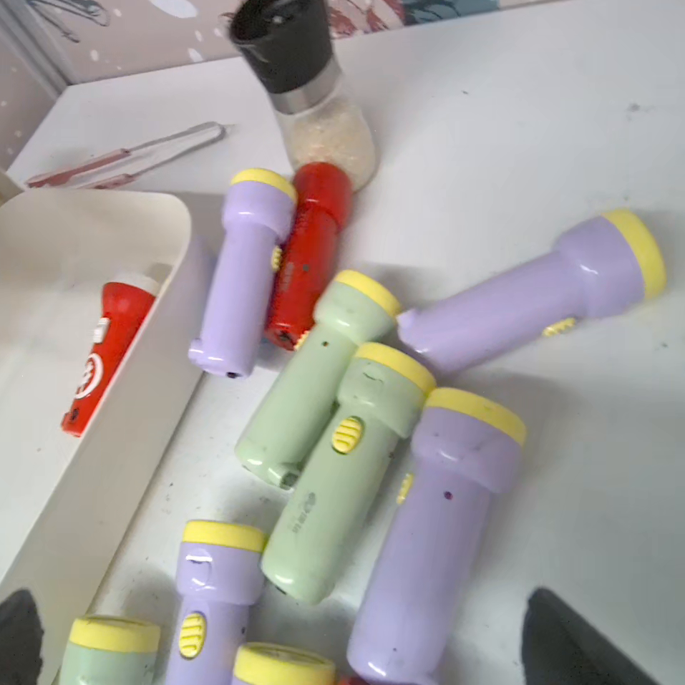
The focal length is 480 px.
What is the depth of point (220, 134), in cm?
47.2
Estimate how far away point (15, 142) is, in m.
0.730
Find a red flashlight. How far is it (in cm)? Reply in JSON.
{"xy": [321, 181], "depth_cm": 33.2}
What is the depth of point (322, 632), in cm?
23.7
